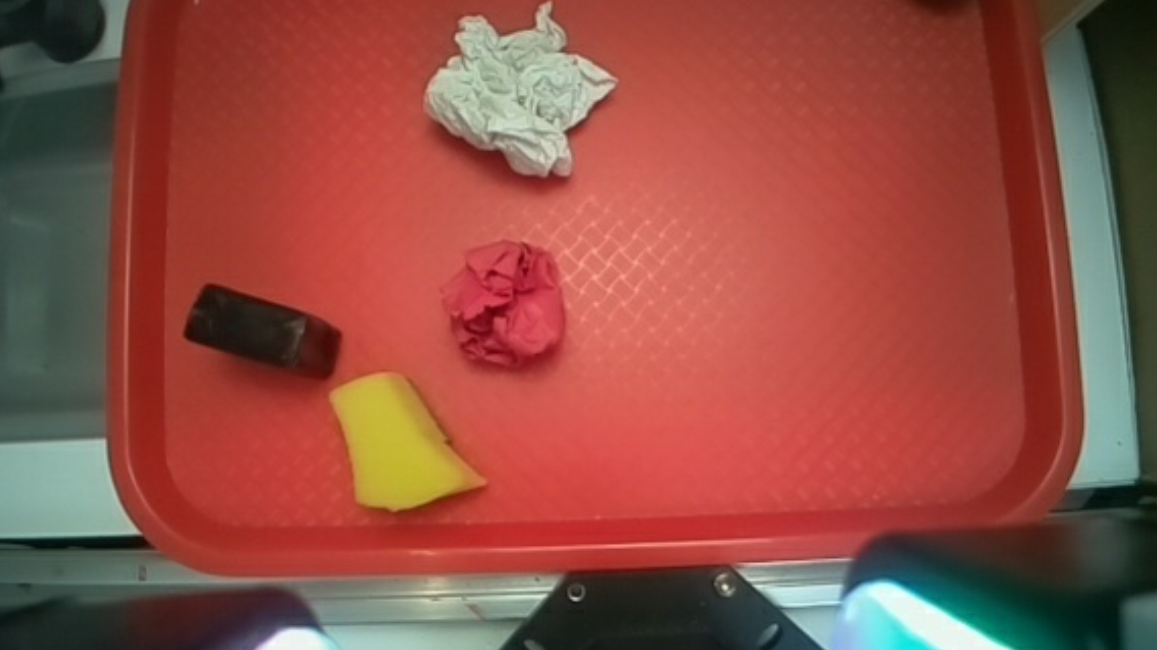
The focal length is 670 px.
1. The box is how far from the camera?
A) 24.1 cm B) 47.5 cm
A
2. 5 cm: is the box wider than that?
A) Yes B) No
B
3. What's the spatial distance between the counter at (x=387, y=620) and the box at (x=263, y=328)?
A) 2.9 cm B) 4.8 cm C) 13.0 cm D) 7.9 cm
C
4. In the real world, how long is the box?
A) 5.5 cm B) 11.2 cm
A
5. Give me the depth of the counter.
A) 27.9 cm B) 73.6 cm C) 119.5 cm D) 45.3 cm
A
